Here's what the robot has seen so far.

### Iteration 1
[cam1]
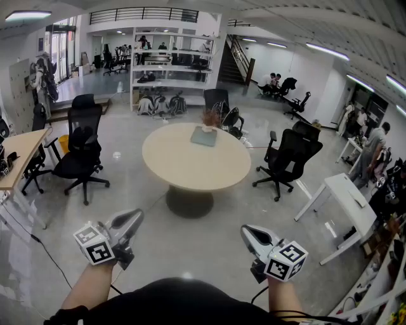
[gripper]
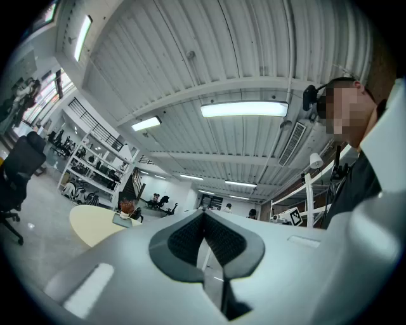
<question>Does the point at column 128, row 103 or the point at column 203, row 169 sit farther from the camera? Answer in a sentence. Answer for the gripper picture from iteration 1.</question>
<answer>Between the point at column 128, row 103 and the point at column 203, row 169, the object deeper in the scene is the point at column 203, row 169.</answer>

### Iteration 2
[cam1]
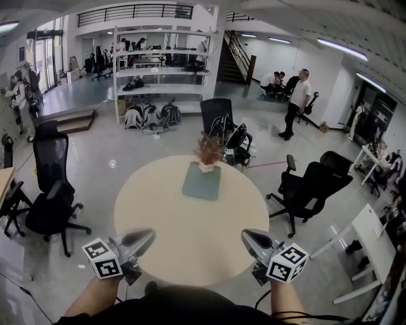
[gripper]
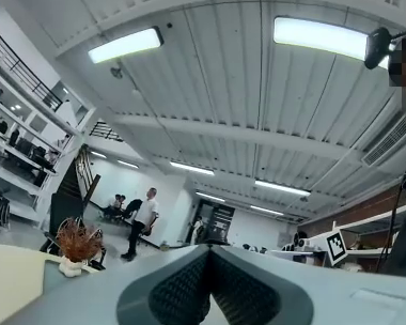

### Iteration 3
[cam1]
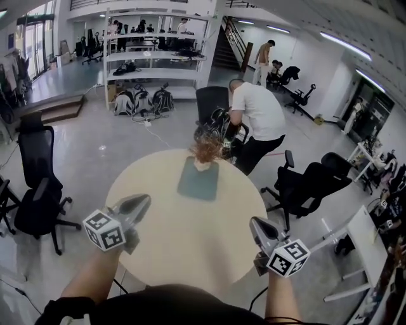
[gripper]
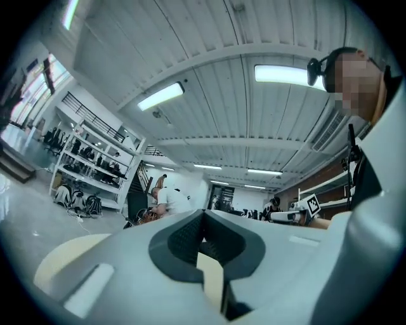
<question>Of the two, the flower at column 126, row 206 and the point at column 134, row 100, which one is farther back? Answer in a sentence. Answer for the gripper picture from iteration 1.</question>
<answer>Between the flower at column 126, row 206 and the point at column 134, row 100, the one lying at greater depth is the point at column 134, row 100.</answer>
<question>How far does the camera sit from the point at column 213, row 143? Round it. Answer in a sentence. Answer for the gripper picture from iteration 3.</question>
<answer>The point at column 213, row 143 appears at a camera distance of 2.7 metres.</answer>
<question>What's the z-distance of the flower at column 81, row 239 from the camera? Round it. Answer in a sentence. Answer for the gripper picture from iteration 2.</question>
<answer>Looking through the camera, the flower at column 81, row 239 is about 0.6 metres away.</answer>
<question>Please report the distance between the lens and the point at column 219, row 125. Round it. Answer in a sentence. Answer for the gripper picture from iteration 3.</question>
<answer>The camera depth at the point at column 219, row 125 is 2.2 metres.</answer>
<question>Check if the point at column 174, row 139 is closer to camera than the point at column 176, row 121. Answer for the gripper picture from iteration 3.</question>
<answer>no</answer>
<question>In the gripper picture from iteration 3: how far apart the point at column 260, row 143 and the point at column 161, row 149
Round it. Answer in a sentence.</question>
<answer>The distance separating the point at column 260, row 143 and the point at column 161, row 149 is roughly 3.8 metres.</answer>
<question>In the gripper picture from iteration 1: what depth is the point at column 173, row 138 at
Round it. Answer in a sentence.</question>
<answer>The estimated depth of the point at column 173, row 138 from the camera is 2.9 metres.</answer>
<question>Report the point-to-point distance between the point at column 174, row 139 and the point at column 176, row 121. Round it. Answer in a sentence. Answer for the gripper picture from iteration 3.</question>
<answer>A straight line from the point at column 174, row 139 to the point at column 176, row 121 would be 0.9 metres long.</answer>
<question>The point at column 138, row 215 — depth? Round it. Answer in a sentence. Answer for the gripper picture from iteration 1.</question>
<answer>The point at column 138, row 215 is at a depth of 1.6 metres.</answer>
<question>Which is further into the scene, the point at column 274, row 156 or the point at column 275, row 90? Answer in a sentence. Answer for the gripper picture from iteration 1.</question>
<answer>Of the point at column 274, row 156 and the point at column 275, row 90, the one with the larger depth is the point at column 274, row 156.</answer>
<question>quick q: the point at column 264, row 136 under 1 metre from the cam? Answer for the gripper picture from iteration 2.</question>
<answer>no</answer>
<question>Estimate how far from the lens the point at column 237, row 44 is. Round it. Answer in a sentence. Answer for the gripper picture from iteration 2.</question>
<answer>The point at column 237, row 44 is at a depth of 1.4 metres.</answer>
